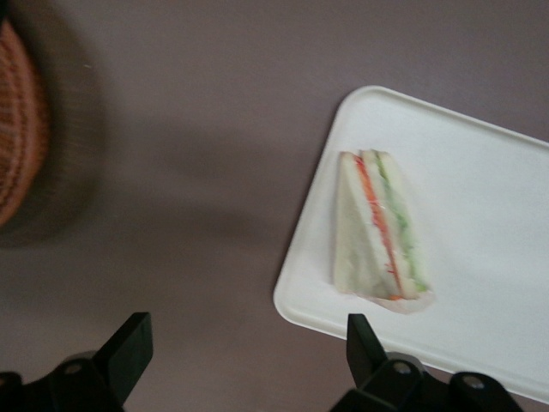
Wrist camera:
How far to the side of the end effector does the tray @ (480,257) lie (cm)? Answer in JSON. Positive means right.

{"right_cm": 23.2}

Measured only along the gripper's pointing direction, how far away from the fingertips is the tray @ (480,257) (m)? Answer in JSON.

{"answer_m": 0.188}

